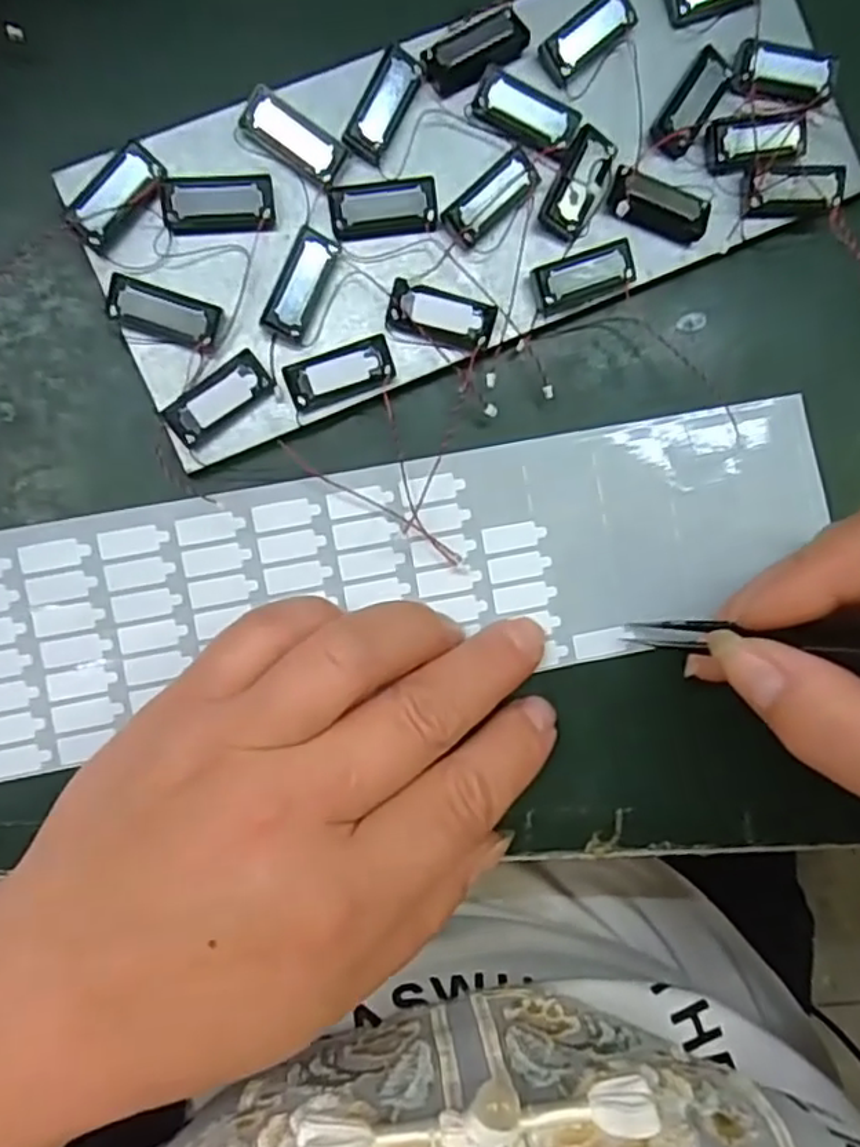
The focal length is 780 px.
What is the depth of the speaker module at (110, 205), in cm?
18.8
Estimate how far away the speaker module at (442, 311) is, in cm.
19.8
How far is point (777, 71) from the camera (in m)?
0.202
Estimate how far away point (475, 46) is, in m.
0.194
